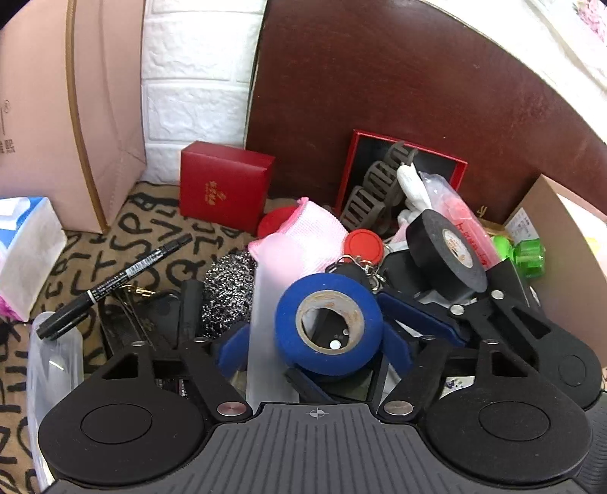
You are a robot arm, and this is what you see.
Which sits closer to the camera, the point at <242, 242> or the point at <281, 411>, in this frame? point at <281, 411>
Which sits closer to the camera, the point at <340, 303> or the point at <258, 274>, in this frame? point at <340, 303>
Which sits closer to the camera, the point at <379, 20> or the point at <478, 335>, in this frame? point at <478, 335>
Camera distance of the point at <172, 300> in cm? 17.9
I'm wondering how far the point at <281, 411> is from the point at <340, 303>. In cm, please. 8.5
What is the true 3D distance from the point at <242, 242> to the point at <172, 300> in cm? 9.1
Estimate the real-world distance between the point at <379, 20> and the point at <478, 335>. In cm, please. 25.8
